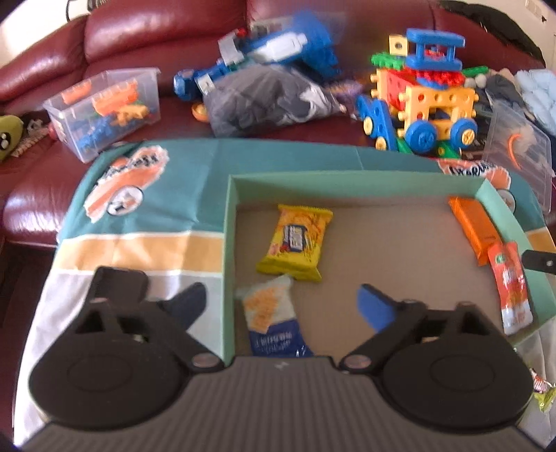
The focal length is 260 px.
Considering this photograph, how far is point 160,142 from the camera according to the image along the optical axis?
0.415m

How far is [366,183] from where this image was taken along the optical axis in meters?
0.296

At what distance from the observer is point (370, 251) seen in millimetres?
281

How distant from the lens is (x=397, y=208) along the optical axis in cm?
32.4

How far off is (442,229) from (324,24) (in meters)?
0.674

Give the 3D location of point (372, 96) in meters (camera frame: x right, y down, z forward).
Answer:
(0.218, -0.301, 0.536)

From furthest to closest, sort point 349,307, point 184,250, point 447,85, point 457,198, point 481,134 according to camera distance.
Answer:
point 481,134, point 447,85, point 457,198, point 184,250, point 349,307

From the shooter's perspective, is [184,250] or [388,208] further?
[388,208]

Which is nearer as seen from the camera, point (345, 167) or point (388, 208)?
point (388, 208)

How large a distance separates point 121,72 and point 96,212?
56.9cm

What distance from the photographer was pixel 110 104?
436 mm

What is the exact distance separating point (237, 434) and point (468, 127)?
23.53 inches

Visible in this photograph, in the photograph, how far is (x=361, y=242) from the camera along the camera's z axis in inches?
11.39

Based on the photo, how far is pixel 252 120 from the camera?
0.496 meters

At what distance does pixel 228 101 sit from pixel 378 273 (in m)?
0.422

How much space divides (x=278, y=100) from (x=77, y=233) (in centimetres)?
45.0

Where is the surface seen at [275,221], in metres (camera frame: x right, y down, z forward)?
(-0.007, -0.002, 0.305)

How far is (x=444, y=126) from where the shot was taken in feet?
1.441

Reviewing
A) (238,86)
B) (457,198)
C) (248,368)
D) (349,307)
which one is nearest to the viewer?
(248,368)

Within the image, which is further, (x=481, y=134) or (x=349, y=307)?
(x=481, y=134)

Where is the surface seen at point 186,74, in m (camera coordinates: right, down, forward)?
(-0.275, -0.431, 0.628)

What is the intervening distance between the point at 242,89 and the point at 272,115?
86 millimetres

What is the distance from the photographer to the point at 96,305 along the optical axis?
7.7 cm
